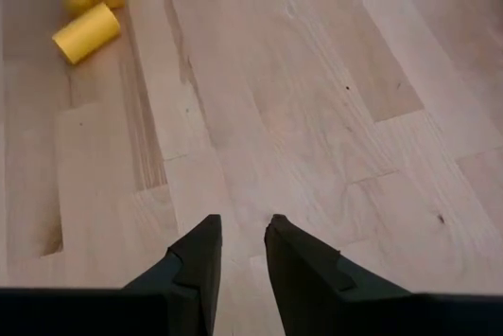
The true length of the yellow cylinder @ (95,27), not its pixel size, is 0.060 m.
